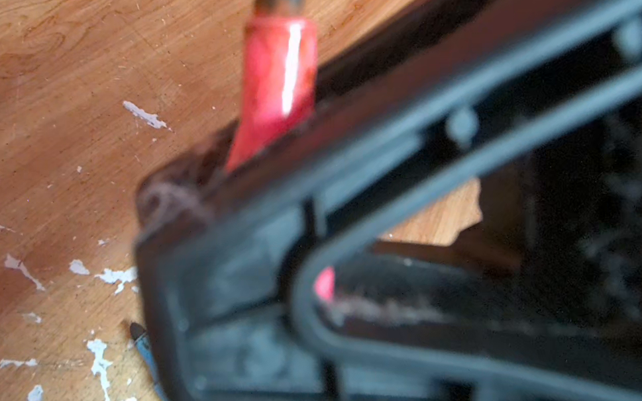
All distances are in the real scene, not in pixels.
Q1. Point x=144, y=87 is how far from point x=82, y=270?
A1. 110mm.

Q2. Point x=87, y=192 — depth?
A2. 219mm.

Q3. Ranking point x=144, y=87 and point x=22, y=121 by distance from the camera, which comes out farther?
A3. Point x=144, y=87.

